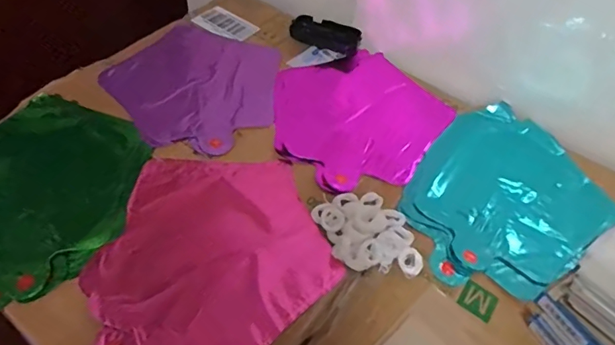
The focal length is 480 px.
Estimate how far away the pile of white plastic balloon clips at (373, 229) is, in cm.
50.7
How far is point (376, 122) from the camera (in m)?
0.651
